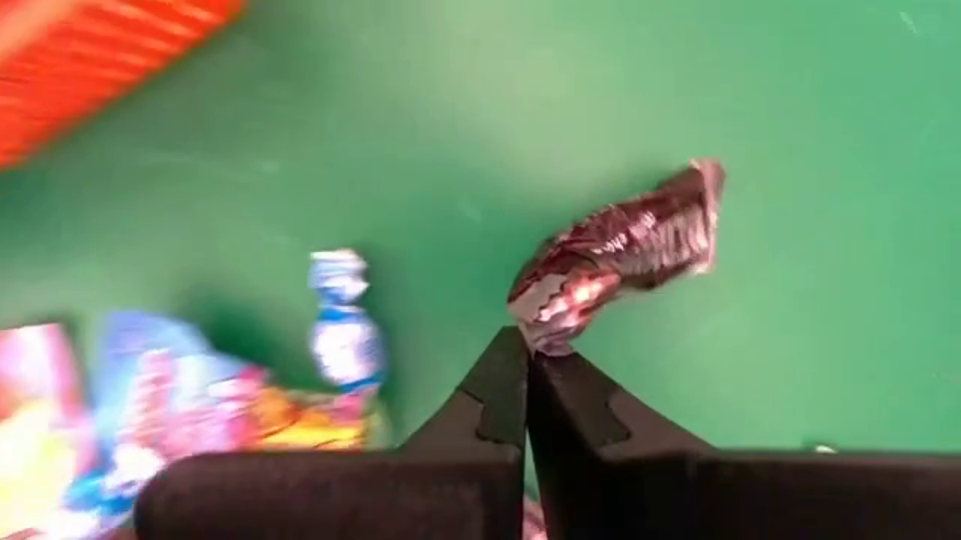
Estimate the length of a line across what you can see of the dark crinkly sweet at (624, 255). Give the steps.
Real span: about 2.1 cm
Endpoints: (598, 212), (646, 290)
Apparent span = sqrt((646 - 598)^2 + (290 - 212)^2) = 92 px
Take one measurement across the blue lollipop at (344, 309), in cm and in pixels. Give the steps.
Real span: about 4.3 cm
Endpoints: (341, 249), (350, 392)
Apparent span = sqrt((350 - 341)^2 + (392 - 249)^2) = 143 px
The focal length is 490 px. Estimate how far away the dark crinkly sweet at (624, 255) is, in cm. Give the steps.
Distance from the camera = focal length * real span / apparent span = 490 * 2.1 / 92 = 11.2 cm
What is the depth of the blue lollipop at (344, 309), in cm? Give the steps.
Distance from the camera = focal length * real span / apparent span = 490 * 4.3 / 143 = 14.7 cm
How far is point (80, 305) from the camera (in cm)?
15.5
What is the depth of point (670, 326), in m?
0.155
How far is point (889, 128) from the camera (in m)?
0.147
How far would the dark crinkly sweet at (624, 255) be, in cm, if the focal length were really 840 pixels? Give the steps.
Distance from the camera = focal length * real span / apparent span = 840 * 2.1 / 92 = 19.2 cm
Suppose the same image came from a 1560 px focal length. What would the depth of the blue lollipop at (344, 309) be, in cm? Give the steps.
Distance from the camera = focal length * real span / apparent span = 1560 * 4.3 / 143 = 46.9 cm
